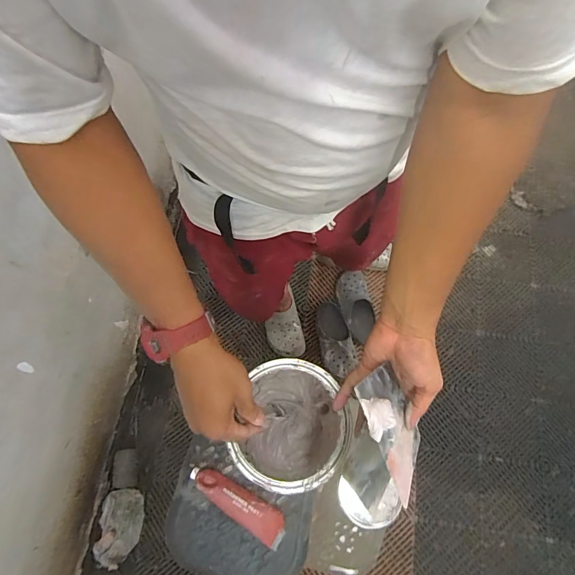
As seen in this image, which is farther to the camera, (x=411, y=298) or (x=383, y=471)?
(x=383, y=471)

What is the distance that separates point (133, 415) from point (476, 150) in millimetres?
1452

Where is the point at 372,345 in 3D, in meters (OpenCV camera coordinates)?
(0.102, 0.070, 0.477)

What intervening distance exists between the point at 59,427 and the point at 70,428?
0.060 meters

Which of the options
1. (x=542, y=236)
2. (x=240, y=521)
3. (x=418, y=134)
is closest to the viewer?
(x=418, y=134)

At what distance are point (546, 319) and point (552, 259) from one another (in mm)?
239

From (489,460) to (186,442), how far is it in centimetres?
97.3

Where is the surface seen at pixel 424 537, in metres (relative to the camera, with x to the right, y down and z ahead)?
(0.409, 0.749, 1.184)

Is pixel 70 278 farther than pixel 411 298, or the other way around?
pixel 70 278

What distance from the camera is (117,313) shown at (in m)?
1.189

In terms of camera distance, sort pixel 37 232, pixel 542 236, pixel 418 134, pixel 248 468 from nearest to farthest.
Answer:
pixel 418 134 < pixel 248 468 < pixel 37 232 < pixel 542 236

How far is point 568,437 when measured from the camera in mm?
1304

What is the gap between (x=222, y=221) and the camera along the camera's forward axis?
51.2 cm

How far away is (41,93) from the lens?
0.268 m

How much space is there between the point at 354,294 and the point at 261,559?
875 mm

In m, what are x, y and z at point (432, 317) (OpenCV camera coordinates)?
(0.166, 0.034, 0.452)

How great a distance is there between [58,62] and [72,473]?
110.2cm

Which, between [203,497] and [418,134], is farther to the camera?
[203,497]

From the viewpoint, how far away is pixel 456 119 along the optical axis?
31.8 centimetres

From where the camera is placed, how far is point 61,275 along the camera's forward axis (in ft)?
2.862

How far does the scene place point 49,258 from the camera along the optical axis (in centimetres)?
80.4

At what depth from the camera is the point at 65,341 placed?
93.1cm

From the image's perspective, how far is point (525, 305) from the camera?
1451mm
